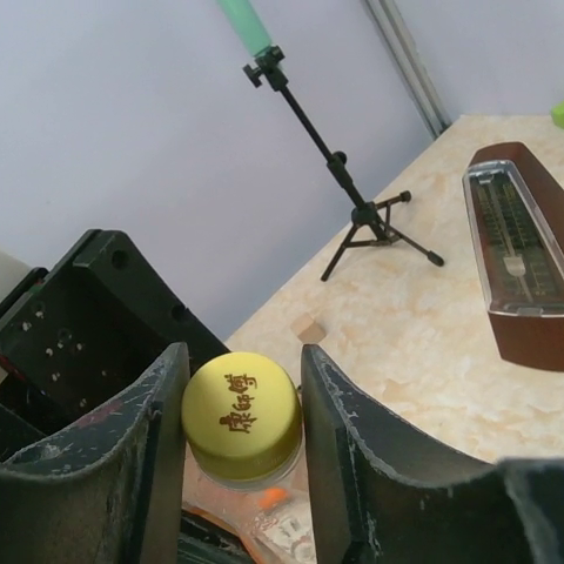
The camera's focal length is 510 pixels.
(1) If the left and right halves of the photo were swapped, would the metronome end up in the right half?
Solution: No.
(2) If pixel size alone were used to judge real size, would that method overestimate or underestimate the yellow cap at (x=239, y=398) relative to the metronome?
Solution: Overestimate.
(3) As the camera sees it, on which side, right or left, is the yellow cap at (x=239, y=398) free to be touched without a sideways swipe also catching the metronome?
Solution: Left.
